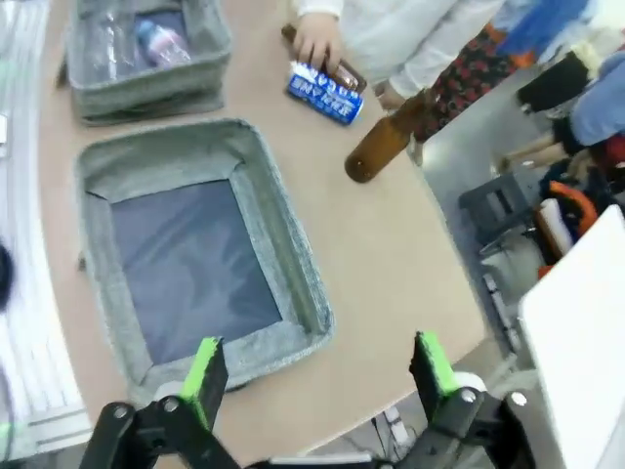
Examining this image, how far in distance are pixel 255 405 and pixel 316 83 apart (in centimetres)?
47.8

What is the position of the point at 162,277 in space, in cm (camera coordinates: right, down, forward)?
(-17.1, 4.0, 37.8)

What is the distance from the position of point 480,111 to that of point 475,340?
2615 millimetres

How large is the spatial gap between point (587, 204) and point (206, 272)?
1.825 metres

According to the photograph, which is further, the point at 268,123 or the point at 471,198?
the point at 471,198

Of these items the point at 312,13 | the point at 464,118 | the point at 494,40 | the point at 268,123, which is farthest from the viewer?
the point at 464,118

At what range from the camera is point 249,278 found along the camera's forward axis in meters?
0.417

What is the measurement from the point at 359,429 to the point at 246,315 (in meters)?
1.139

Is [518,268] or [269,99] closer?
[269,99]

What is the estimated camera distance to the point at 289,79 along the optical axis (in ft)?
1.734

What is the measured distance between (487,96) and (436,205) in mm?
1669

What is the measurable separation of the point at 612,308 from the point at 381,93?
993 millimetres

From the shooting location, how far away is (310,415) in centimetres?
39.1

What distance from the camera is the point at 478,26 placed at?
67.2cm

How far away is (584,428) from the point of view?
0.589 metres

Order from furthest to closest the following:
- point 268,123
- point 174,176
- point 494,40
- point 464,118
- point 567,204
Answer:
point 464,118, point 567,204, point 494,40, point 268,123, point 174,176

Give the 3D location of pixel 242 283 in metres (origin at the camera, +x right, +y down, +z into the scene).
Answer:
(-0.083, 0.048, 0.412)

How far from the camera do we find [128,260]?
14.46 inches

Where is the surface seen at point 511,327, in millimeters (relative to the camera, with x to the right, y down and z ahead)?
(1150, 490, 1776)

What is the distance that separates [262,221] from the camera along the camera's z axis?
44.5 cm

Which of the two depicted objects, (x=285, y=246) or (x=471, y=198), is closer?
(x=285, y=246)

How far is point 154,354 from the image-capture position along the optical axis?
0.343 meters

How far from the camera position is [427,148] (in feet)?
6.694
